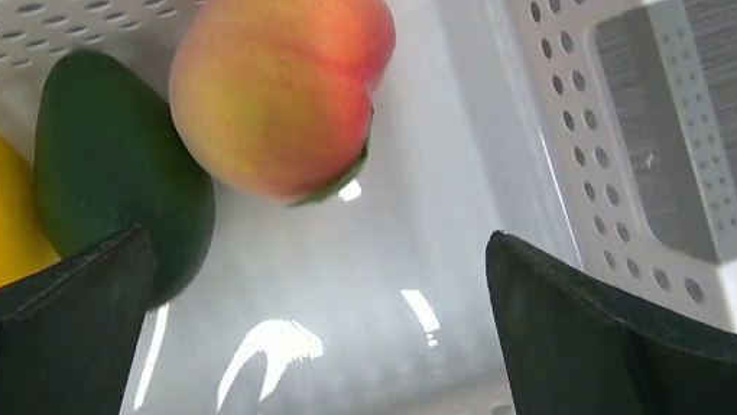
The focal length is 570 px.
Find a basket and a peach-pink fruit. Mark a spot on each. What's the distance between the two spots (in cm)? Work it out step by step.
Basket: pixel (324, 378), depth ≈ 24.8 cm
Peach-pink fruit: pixel (283, 57), depth ≈ 16.1 cm
Difference in the image plane ≈ 12.3 cm
Depth difference = 24.8 − 16.1 = 8.7 cm
Distance = √(difference in the image plane² + depth difference²) = √(12.3² + 8.7²) = 15.1 cm
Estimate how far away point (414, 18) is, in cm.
23.5
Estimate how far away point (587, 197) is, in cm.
22.4
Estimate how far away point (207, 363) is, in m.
0.247
